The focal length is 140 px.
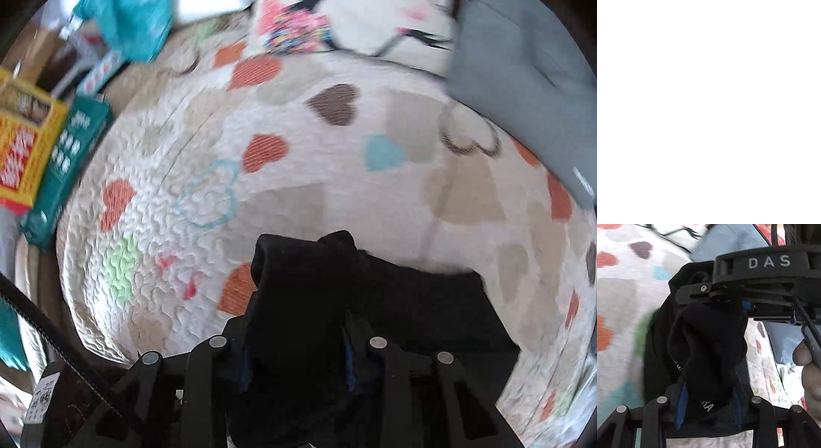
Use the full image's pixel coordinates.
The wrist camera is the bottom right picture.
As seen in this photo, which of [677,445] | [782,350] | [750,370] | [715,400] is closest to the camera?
[715,400]

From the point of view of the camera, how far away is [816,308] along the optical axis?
0.249 ft

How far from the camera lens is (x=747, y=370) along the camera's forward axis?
0.352 meters

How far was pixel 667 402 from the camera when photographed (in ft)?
0.245

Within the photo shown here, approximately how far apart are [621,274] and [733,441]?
38.3 cm

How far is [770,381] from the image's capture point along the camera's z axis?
1.475 ft

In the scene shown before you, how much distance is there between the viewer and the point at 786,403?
1.542 ft

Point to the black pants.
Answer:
[708,343]

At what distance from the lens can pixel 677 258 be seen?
1.210 feet

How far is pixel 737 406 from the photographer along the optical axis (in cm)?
8.1

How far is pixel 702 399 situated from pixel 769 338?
0.615 m

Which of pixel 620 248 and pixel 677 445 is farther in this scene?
pixel 620 248

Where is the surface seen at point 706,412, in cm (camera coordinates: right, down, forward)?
(-0.2, 6.9, 11.2)

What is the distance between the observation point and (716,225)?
0.390 meters

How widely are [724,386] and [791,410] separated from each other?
5.5cm

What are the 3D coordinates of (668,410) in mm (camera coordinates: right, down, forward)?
(-24, 45, 72)

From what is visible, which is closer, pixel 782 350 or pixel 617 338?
pixel 617 338

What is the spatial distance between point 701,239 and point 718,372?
1.607 feet
